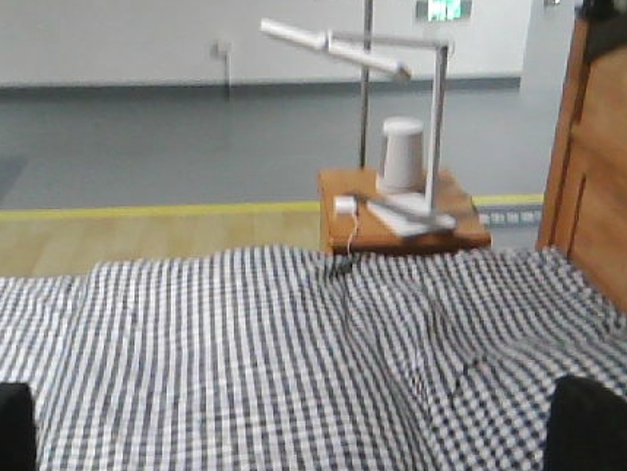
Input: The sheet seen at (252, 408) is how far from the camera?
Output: 1.04 m.
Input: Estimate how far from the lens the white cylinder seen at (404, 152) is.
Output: 1.92 m.
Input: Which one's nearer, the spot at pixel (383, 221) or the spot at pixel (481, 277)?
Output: The spot at pixel (481, 277).
